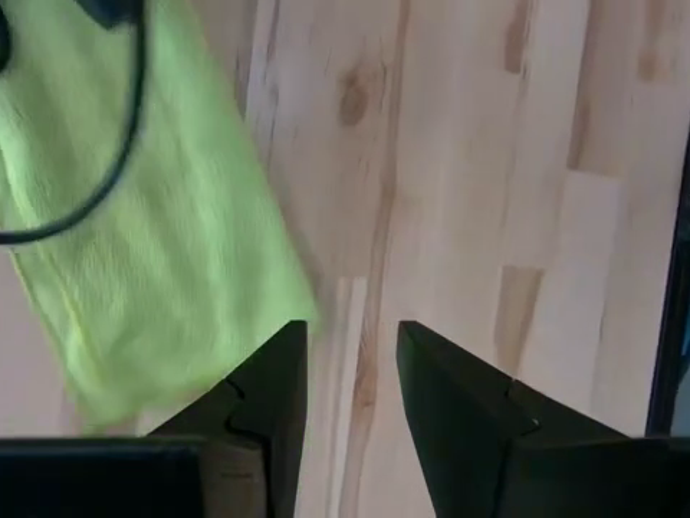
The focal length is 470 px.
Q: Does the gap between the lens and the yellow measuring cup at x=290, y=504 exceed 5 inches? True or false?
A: I'd need a view that shows the yellow measuring cup, and this one doesn't.
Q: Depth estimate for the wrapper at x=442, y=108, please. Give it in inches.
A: I can't tell, because I don't see any wrapper.
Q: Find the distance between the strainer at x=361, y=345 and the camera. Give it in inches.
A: This photo doesn't show any strainer.
